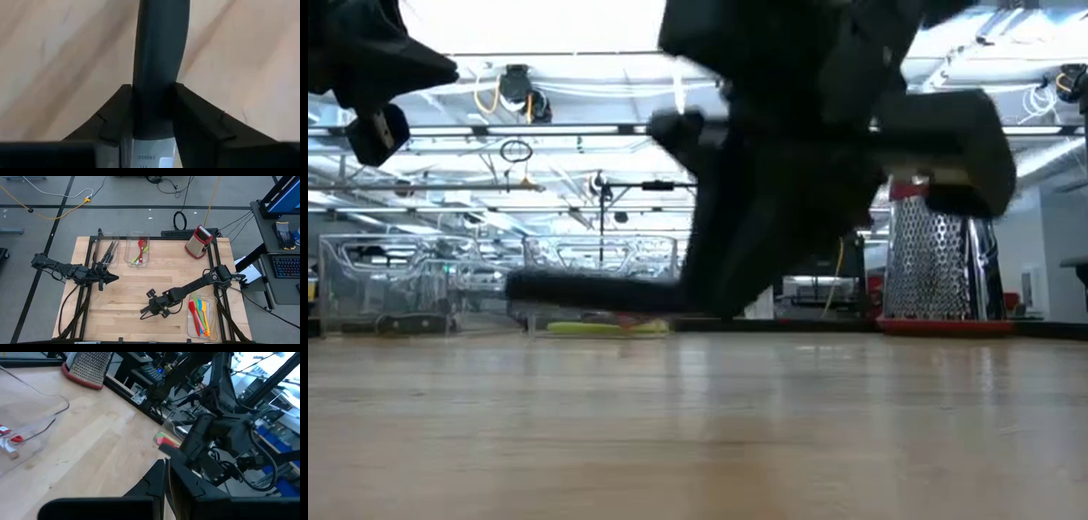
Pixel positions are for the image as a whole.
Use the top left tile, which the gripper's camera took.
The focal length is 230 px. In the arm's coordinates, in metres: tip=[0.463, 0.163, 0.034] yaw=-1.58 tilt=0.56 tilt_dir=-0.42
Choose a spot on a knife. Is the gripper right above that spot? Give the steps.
Knife: at (164, 16)
Where the gripper would land: (149, 93)
Gap right in the picture ≈ 0.002 m
Gap up in the picture ≈ 0.032 m
Picture right, in the arm's axes = (cos(yaw), sin(yaw)) = (cos(-1.58), sin(-1.58)) = (-0.009, -1.000)
Picture up, in the arm's axes = (-sin(yaw), cos(yaw)) = (1.000, -0.009)
Move = gap right × picture right + gap up × picture up = 0.002 × (-0.009, -1.000) + 0.032 × (1.000, -0.009) = (0.032, -0.002) m
Target = tip + move = (0.463, 0.163) + (0.032, -0.002) = (0.495, 0.161) m
Distance to move = √(0.032² + (-0.002)²) = 0.032 m
Lined up (within 0.02 m)? 0.032 ≥ 0.02, so no
